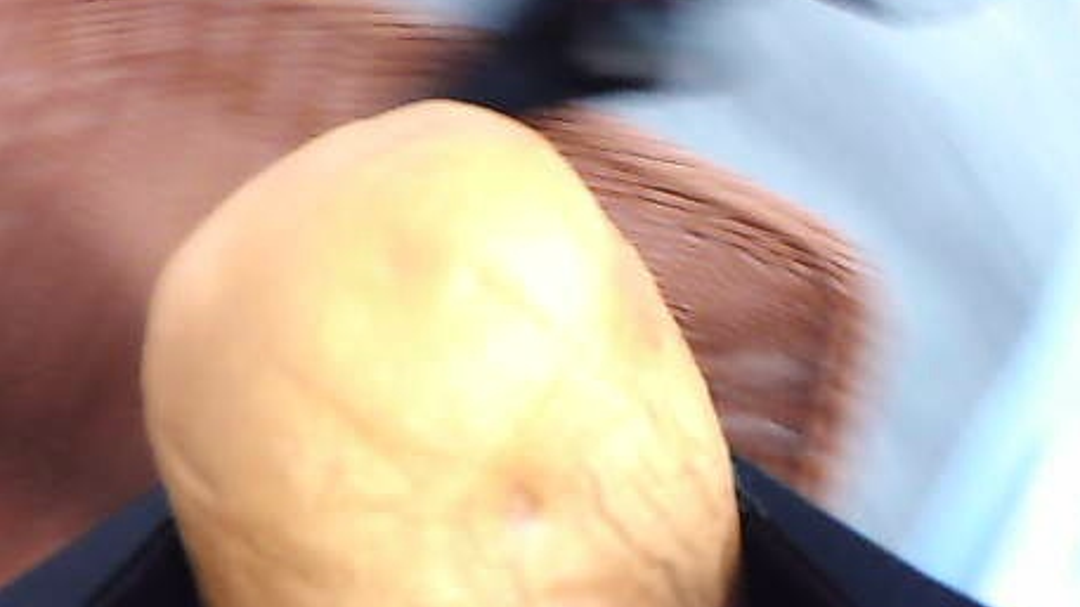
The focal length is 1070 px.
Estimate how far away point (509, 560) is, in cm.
9.0
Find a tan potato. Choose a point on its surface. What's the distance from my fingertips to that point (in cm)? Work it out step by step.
Where the fingertips would meet: at (466, 485), depth ≈ 13.3 cm
Tan potato: at (445, 468), depth ≈ 8.9 cm
Ahead = object depth − fingertip depth = 8.9 − 13.3 = -4.4 cm
Right of the fingertips ≈ -0.2 cm
Down from the fingertips ≈ -1.0 cm
Distance = √(ahead² + right² + down²) = √((-4.4)² + (-0.2)² + (-1.0)²) = 4.5 cm
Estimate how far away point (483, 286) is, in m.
0.091
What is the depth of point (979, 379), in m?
0.542
